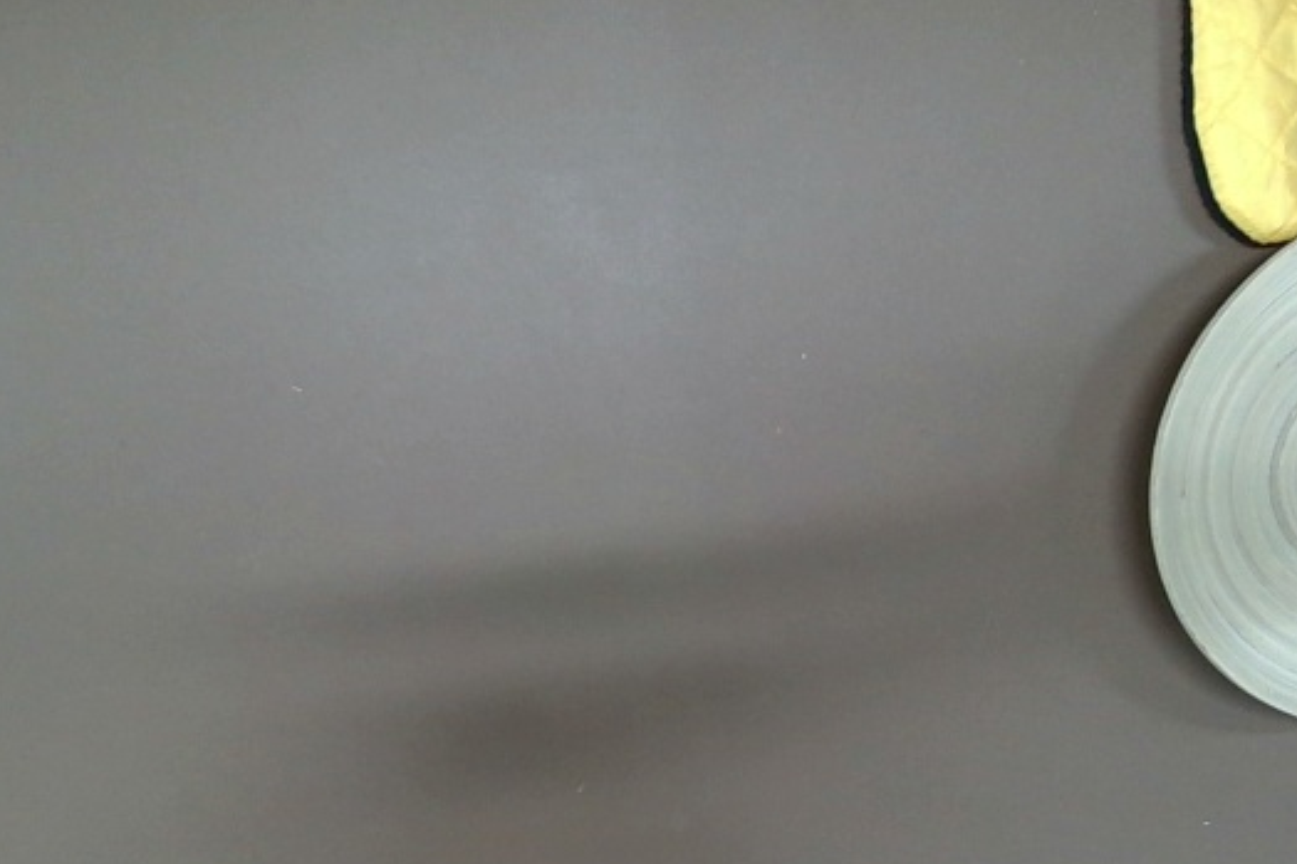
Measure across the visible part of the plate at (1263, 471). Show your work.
Actual size ≈ 24.1 cm
Edge pixels: (1263, 266), (1263, 699)
Apparent size = 699 − 266 = 433 px
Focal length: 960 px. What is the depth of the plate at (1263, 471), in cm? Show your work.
Depth = focal length × actual size / apparent size = 960 × 24.1 / 433 = 53.4 cm
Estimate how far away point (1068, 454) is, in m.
0.546
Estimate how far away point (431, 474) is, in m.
0.536
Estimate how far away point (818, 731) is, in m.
0.569
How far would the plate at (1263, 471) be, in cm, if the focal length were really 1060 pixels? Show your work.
Depth = focal length × actual size / apparent size = 1060 × 24.1 / 433 = 59.0 cm
